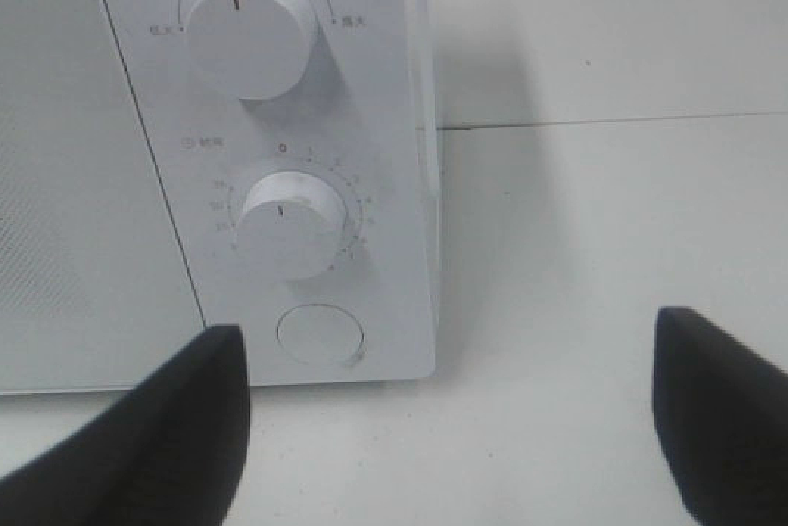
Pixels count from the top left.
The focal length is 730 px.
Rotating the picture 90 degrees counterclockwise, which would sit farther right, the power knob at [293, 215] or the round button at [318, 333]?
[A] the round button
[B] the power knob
[A] the round button
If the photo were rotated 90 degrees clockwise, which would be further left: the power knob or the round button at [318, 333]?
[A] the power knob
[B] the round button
[B] the round button
